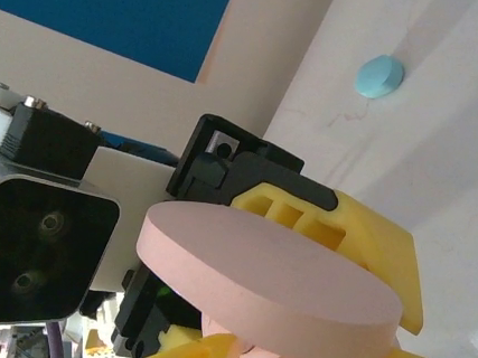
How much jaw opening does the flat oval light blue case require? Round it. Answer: 6 cm
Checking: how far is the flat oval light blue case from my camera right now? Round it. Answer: 50 cm
